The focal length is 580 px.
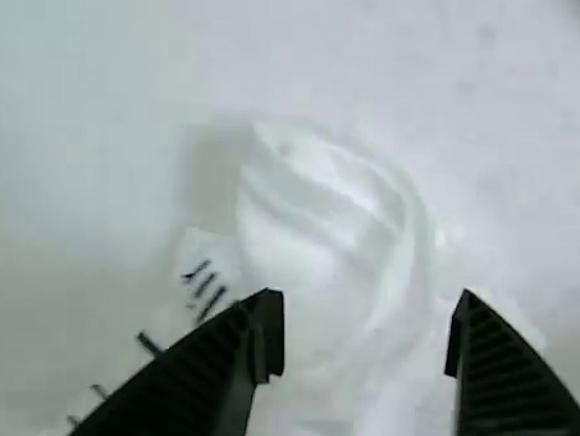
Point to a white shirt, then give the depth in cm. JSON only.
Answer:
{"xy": [333, 226], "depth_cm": 21.5}

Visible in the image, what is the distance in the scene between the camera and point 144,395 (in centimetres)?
9.7

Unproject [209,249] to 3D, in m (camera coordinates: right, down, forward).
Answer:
(-0.031, 0.012, 0.221)

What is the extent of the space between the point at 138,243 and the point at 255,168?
5.4cm

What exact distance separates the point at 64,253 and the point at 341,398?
122mm

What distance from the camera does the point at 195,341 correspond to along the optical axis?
11.2 cm

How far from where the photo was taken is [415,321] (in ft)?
0.716

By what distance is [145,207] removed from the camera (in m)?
0.221

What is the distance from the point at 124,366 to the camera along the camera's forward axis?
0.234 meters

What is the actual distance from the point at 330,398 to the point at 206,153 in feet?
0.350

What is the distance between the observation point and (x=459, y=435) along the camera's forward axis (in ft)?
0.281

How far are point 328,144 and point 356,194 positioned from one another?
0.021m

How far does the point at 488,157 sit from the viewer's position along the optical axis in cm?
20.5

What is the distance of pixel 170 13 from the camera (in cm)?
20.8

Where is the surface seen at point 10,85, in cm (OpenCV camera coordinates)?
(-10.3, -4.9, 21.9)
